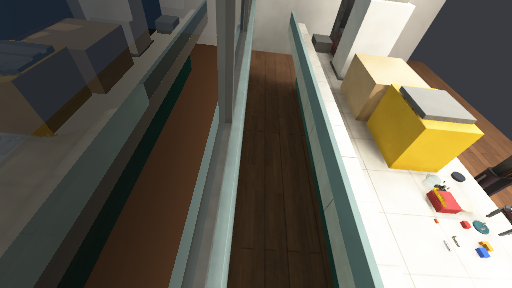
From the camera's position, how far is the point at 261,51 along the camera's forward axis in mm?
5052

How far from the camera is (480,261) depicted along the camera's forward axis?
48.50 inches

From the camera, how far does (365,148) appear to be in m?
1.789

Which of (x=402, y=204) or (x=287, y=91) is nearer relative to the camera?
(x=402, y=204)

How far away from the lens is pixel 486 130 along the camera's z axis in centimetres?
376.5

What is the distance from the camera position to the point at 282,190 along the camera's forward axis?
97.14 inches

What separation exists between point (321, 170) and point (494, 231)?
3.802 ft

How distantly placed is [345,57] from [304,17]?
8.770 ft

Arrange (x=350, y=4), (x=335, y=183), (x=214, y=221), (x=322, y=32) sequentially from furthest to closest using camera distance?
(x=322, y=32) > (x=350, y=4) > (x=335, y=183) > (x=214, y=221)

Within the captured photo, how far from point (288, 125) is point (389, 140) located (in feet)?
5.629

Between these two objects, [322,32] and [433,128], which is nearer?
[433,128]

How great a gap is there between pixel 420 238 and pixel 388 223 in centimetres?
18.8

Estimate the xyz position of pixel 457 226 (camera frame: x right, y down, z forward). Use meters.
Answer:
(1.310, 0.536, 1.373)

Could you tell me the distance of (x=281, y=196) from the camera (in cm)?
241.1

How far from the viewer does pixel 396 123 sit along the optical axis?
1.621 meters

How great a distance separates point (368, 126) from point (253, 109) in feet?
6.192

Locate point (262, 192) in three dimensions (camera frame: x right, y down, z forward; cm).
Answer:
(7.5, 55.6, 242.1)

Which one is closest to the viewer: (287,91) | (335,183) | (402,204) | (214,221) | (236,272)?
(214,221)

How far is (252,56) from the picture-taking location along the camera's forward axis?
481.5cm

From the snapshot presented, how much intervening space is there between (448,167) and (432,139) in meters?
0.556

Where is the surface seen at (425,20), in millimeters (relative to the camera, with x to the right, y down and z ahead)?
(3606, -2628, 4493)

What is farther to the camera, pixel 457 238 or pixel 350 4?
pixel 350 4

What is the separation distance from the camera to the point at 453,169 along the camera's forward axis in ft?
5.671
